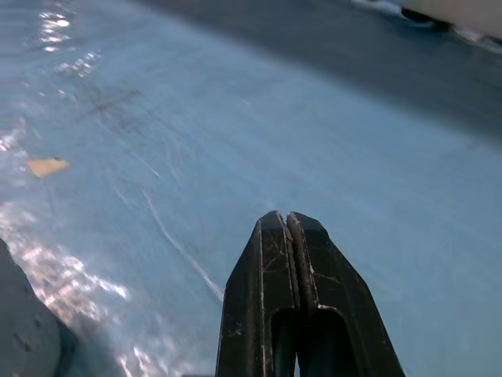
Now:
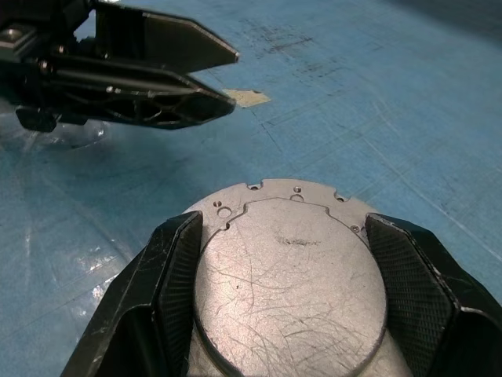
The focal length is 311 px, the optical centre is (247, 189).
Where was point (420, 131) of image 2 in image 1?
[198, 173]
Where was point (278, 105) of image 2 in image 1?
[73, 169]
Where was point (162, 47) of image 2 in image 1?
out of view
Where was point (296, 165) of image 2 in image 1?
[63, 229]
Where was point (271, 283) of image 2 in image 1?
out of view
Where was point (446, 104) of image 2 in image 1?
[237, 141]
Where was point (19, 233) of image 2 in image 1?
out of view
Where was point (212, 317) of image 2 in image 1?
out of view
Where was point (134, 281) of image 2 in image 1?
on the gripper
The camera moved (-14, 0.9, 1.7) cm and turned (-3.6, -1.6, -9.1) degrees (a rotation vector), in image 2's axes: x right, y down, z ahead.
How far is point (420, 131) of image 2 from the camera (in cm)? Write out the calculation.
Same point in image 1: (198, 173)
Lens distortion: small
Without the rotation = (198, 173) rotated by (3.6, 1.6, 9.1) degrees = (211, 147)
Parallax in x = 211 - 420 = -209 px
Pixels from centre = 211 - 247 = -36 px
Depth = (focal length * move right - pixels from centre * move ahead) / parallax = (311 * (-14) - (-36) * 1.7) / (-209) = (-4354 - (-61.2)) / (-209) = -4292.8 / (-209) = 20.5 cm
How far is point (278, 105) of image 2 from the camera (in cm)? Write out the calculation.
Same point in image 1: (73, 169)
Lens distortion: small
Without the rotation = (73, 169) rotated by (3.6, 1.6, 9.1) degrees = (90, 123)
Parallax in x = 90 - 278 = -188 px
Pixels from centre = 90 - 247 = -157 px
Depth = (focal length * move right - pixels from centre * move ahead) / parallax = (311 * (-14) - (-157) * 1.7) / (-188) = (-4354 - (-266.9)) / (-188) = -4087.1 / (-188) = 21.7 cm
